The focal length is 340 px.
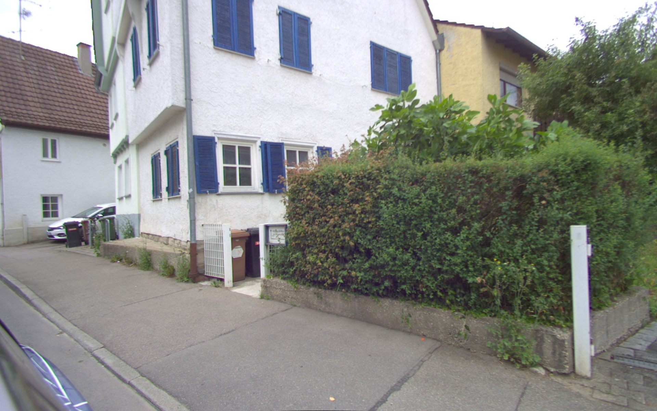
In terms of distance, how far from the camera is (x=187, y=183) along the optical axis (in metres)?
6.31

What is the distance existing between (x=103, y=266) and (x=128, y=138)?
377 centimetres

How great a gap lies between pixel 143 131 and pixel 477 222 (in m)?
8.03

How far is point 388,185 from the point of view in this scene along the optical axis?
3.56 m

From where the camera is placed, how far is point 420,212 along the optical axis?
331 cm

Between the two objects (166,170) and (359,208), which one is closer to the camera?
(359,208)

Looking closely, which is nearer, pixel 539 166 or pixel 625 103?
pixel 539 166

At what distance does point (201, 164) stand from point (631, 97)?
9.12 m

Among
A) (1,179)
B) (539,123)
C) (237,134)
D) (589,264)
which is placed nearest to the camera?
(589,264)

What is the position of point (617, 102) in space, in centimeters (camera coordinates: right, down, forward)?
(697, -235, 809)

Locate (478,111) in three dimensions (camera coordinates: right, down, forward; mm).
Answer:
(1891, -1106, 4173)

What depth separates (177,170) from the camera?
6.83 m

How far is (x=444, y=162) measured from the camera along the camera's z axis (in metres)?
3.27

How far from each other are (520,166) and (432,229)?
923mm

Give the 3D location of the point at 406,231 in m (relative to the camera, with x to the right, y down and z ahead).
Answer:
(0.83, 0.26, 3.41)

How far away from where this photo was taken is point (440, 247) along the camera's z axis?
3.29 meters

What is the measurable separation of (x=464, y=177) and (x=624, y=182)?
1.35 meters

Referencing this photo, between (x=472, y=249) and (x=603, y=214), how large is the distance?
3.37ft

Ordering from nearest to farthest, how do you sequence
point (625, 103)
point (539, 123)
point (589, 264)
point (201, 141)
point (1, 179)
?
point (589, 264) → point (539, 123) → point (201, 141) → point (625, 103) → point (1, 179)

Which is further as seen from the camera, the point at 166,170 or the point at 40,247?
the point at 40,247

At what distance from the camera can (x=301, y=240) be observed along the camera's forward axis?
4462 millimetres

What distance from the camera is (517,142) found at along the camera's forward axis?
3519 millimetres

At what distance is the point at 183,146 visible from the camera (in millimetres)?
6383
